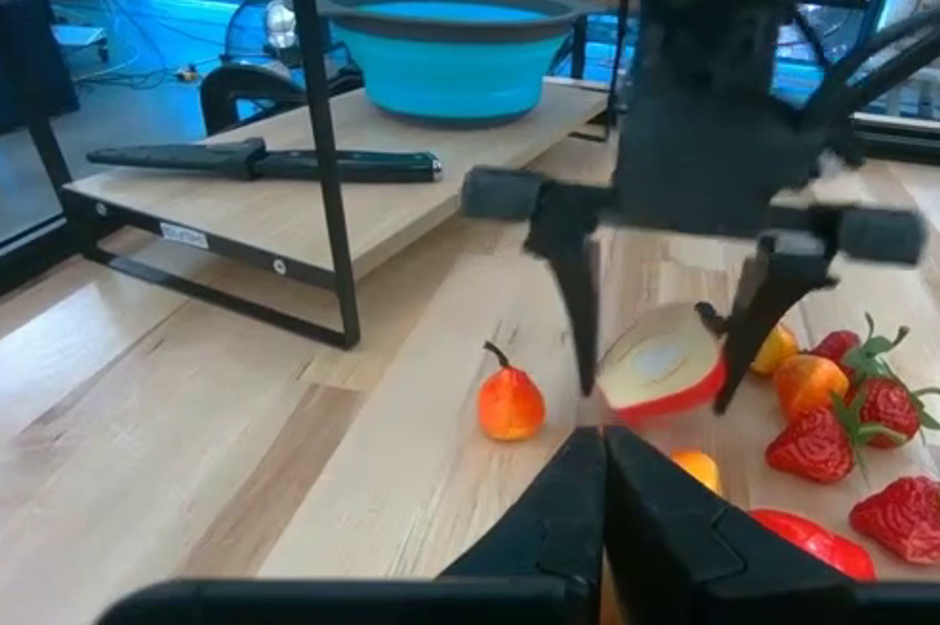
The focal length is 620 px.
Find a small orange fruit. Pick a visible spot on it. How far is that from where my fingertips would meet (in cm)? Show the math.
Where the fingertips would meet: pixel (610, 453), depth ≈ 11.0 cm
Small orange fruit: pixel (809, 378), depth ≈ 29.0 cm
Ahead = object depth - fingertip depth = 29.0 - 11.0 = 18.0 cm
Right of the fingertips ≈ 11.0 cm
Down from the fingertips ≈ -0.4 cm
Distance = sqrt(ahead^2 + right^2 + down^2) = sqrt(18.0^2 + 11.0^2 + (-0.4)^2) = 21.1 cm
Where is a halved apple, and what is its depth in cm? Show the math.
Pixel: (660, 370)
Edges: (604, 394), (716, 337)
Size in the image = sqrt((716 - 604)^2 + (394 - 337)^2) = 126 px
True size ≈ 5.4 cm
Distance = focal length * true size / size in the image = 620 * 5.4 / 126 = 26.6 cm
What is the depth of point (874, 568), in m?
0.215
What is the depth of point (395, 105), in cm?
46.6
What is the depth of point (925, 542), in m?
0.227
